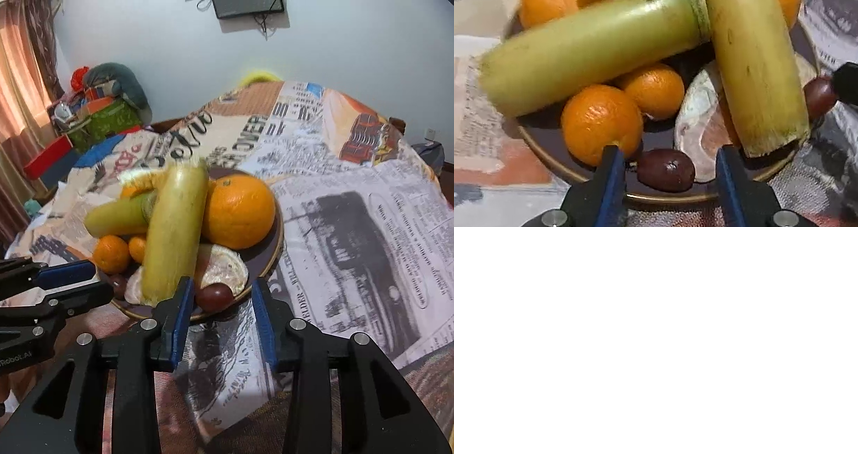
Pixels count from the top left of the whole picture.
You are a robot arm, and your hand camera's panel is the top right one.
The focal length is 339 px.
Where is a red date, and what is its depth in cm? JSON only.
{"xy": [666, 170], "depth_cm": 14.2}
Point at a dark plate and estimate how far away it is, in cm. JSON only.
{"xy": [540, 144], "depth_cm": 14.8}
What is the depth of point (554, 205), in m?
0.142
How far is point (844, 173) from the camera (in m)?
0.164
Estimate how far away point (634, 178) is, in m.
0.147
